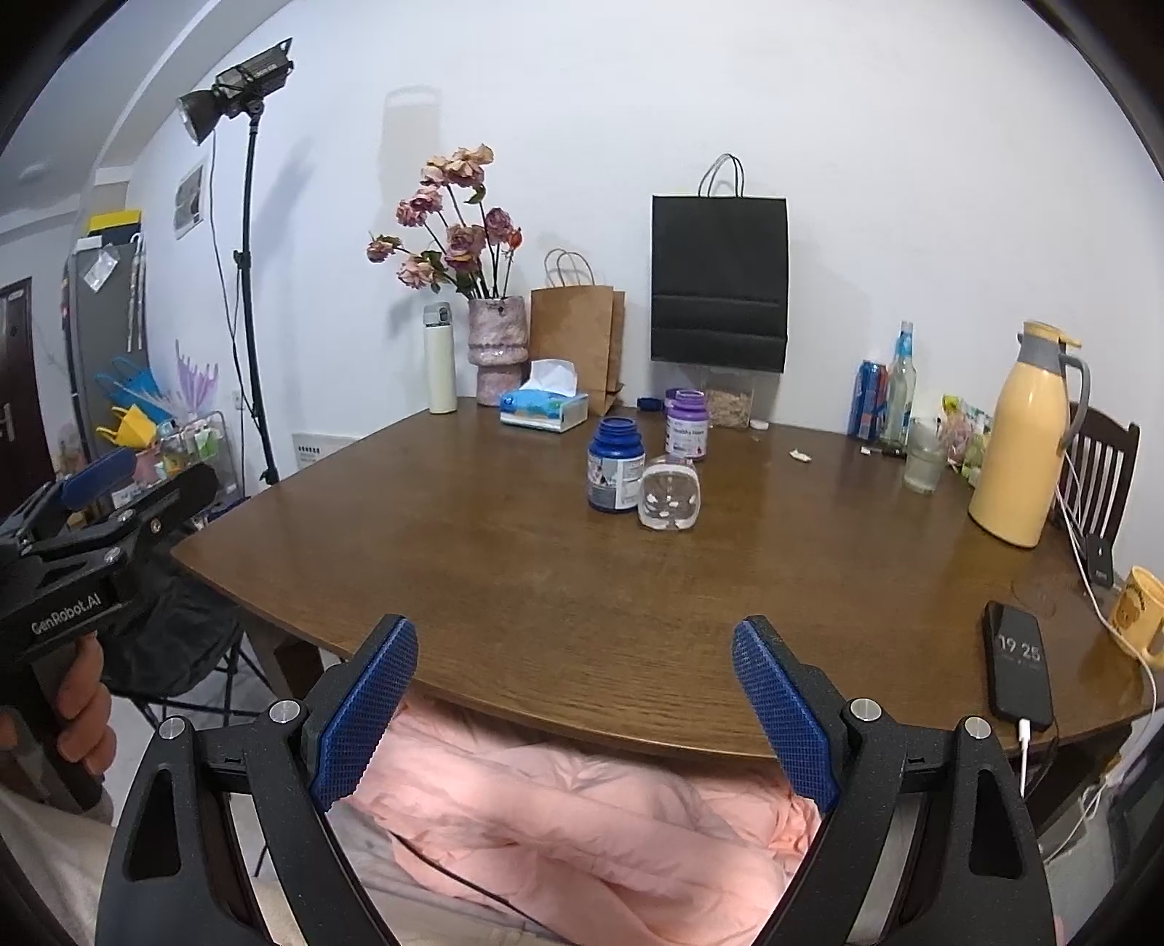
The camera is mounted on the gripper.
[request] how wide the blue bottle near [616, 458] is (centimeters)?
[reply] About 6.1 centimeters, judging by the image.
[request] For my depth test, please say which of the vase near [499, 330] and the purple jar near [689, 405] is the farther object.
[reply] The farther one is the vase.
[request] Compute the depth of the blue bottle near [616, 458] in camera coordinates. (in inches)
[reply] Roughly 18.6 inches.
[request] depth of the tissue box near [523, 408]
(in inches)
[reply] 30.7 inches, roughly.
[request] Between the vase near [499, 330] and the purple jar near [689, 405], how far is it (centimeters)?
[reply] Best guess: 45.7 centimeters.
